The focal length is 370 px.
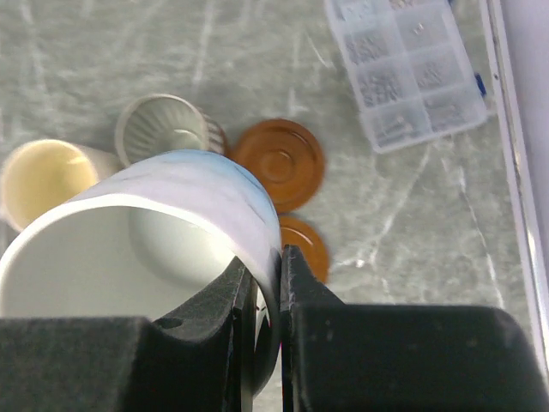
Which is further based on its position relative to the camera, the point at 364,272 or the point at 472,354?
the point at 364,272

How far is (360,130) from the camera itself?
0.446 meters

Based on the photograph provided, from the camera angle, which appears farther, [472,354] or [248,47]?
[248,47]

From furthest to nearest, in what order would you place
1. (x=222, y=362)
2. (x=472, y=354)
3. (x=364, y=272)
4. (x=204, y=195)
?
(x=364, y=272) > (x=204, y=195) > (x=222, y=362) > (x=472, y=354)

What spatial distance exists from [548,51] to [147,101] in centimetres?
46.1

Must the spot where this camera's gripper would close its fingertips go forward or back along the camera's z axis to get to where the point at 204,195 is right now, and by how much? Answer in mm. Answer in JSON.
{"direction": "back", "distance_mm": 31}

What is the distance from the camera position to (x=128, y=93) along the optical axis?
0.445m

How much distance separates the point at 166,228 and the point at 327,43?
0.361m

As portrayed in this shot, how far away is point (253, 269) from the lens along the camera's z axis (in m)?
0.110

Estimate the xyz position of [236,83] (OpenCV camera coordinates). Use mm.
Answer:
(-46, -147, 448)

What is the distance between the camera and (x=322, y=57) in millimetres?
453

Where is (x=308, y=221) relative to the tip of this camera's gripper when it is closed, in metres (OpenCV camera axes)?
(0.040, 0.000, 0.285)

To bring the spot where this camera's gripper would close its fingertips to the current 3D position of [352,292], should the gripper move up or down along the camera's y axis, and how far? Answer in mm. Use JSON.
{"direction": "down", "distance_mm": 82}

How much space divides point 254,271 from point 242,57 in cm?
39.7

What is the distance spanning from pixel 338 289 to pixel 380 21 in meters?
0.311

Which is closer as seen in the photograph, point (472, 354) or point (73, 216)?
point (472, 354)

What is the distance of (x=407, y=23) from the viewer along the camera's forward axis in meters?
0.418

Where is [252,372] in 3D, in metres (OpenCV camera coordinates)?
(-0.007, 0.052, 0.116)

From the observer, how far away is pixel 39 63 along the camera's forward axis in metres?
0.447

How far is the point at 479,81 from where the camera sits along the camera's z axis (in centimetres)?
41.0

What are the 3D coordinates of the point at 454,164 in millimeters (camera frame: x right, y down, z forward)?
(219, -51, 444)

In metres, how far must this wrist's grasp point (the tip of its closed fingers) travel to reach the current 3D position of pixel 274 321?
0.039

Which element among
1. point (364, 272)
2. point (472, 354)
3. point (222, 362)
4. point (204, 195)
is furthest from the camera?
point (364, 272)

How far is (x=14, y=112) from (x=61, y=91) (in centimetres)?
5.9

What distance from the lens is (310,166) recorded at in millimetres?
432

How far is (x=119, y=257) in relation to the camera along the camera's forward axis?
0.560 ft

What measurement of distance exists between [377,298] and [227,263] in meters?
0.289
